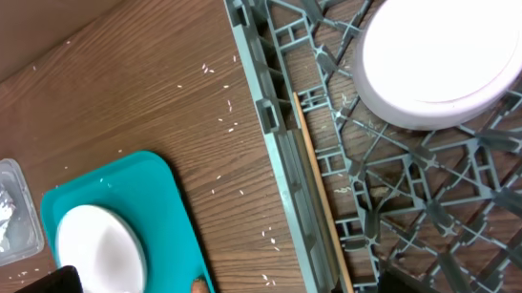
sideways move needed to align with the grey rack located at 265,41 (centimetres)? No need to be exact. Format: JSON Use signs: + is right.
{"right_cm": 4}
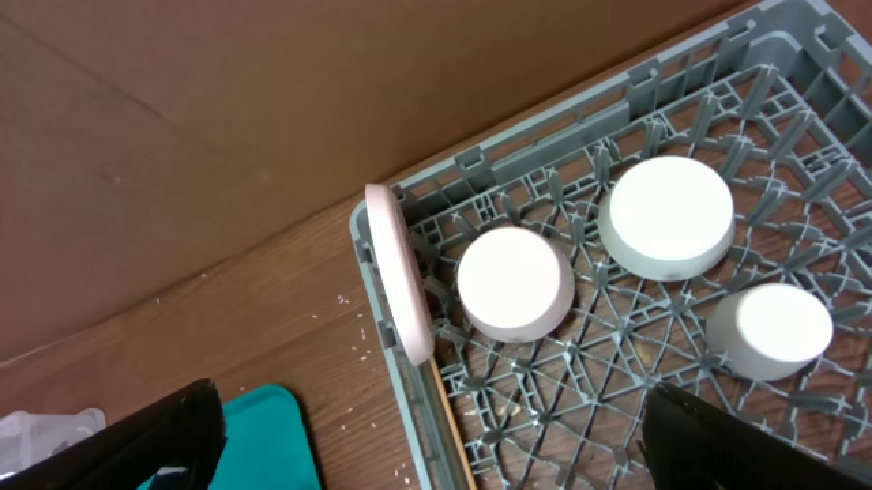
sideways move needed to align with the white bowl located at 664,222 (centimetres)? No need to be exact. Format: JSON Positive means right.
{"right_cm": 20}
